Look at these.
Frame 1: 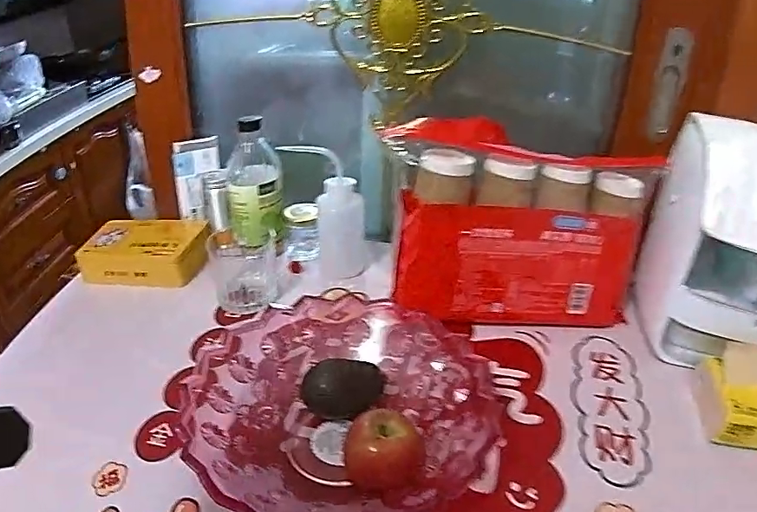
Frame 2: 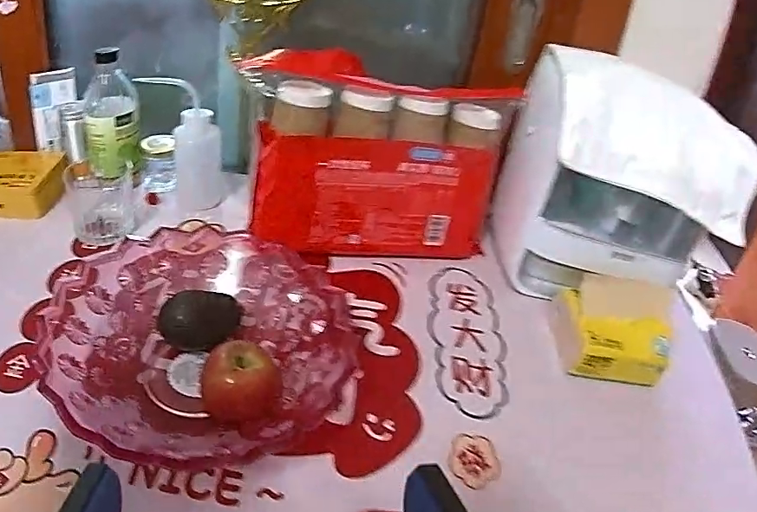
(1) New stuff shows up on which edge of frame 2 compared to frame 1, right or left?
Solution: Right
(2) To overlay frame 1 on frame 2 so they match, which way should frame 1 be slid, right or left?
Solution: Left
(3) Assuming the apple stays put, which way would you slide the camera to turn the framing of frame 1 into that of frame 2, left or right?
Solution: Right
